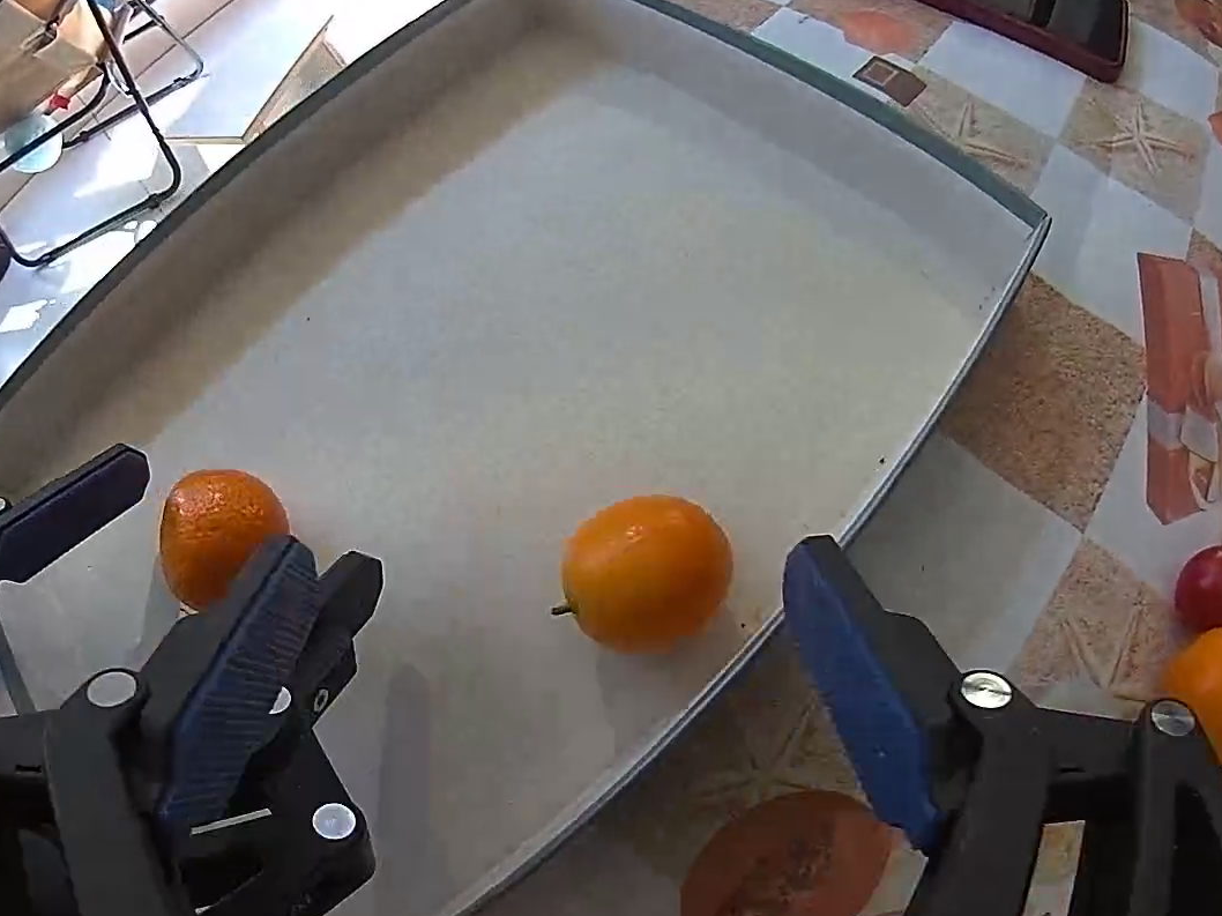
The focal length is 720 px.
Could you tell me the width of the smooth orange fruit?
0.036 m

